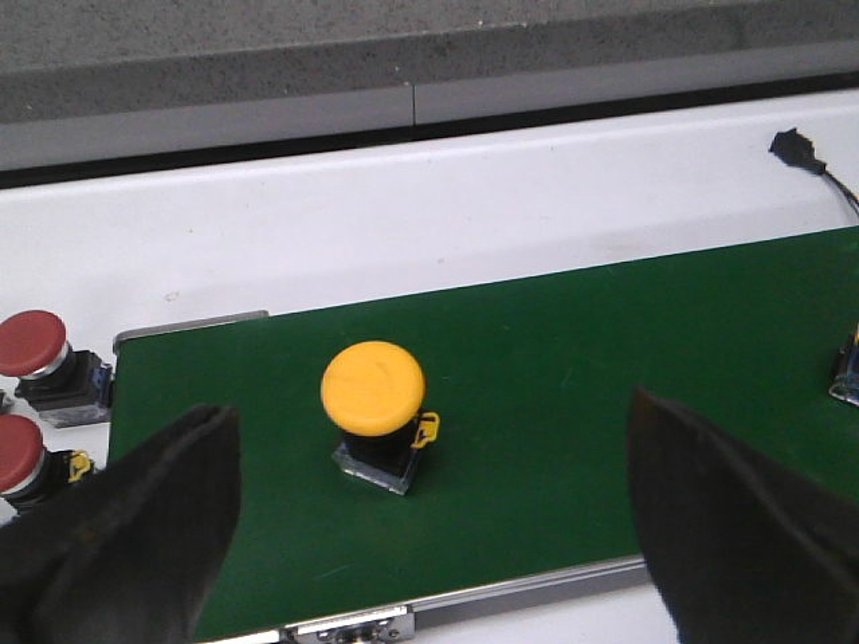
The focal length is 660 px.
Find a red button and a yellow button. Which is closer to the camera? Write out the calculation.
Red button: at (31, 334), depth: about 33.2 cm
Yellow button: at (373, 385), depth: about 25.1 cm
Depths: 25.1 < 33.2
Closer: yellow button
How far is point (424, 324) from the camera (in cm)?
34.2
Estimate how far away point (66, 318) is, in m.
0.424
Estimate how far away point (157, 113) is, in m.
0.460
